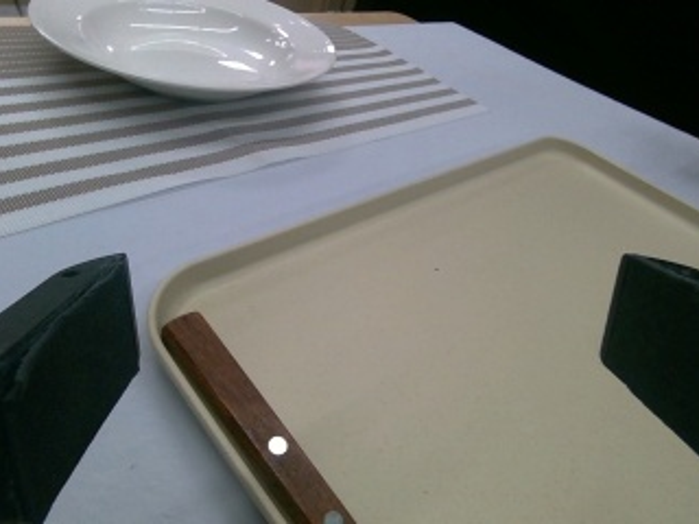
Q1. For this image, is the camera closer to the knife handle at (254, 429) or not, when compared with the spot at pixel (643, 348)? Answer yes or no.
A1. No

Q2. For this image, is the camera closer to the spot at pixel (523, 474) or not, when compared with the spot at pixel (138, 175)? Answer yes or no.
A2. Yes

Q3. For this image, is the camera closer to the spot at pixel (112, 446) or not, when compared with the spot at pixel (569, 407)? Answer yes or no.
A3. Yes

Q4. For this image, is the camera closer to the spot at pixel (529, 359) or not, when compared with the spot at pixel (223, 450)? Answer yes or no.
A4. No

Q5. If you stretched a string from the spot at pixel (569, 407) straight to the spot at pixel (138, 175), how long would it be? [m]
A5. 0.240

